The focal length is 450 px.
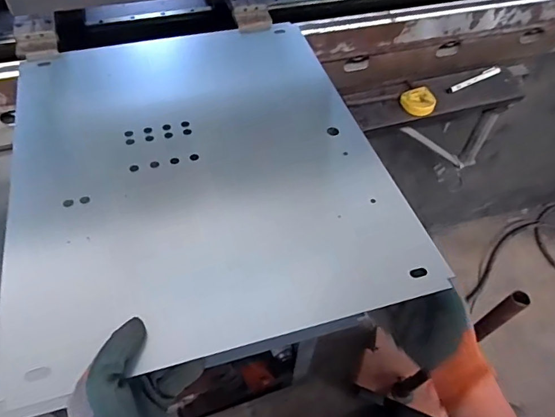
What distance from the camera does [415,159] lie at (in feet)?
3.923

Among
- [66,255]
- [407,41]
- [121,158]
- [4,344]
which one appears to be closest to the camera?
[4,344]

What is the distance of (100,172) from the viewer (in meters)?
0.550

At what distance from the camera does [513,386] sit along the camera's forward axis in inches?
55.04

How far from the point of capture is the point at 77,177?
54.1 centimetres

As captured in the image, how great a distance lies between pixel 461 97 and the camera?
2.999ft

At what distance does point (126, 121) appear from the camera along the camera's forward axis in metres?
0.606

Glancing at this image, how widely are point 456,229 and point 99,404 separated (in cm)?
143.8

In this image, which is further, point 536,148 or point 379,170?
point 536,148

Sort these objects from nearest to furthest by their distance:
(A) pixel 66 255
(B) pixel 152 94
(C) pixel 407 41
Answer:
1. (A) pixel 66 255
2. (B) pixel 152 94
3. (C) pixel 407 41

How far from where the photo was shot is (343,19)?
0.807 meters

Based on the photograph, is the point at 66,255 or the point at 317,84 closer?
the point at 66,255

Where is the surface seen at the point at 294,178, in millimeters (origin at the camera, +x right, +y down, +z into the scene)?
(21, -39, 574)

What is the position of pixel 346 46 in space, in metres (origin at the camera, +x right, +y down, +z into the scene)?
(0.124, -0.293, 0.808)

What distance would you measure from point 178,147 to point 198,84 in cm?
13.6

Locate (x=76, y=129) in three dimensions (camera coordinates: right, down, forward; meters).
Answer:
(-0.266, -0.105, 0.590)

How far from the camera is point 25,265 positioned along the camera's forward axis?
458 mm

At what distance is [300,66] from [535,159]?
1181 millimetres

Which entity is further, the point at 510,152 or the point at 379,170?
the point at 510,152

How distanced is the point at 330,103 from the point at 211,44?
231mm

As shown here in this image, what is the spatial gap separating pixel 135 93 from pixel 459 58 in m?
0.675

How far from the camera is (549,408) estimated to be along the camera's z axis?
1.367 metres

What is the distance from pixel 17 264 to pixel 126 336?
152mm
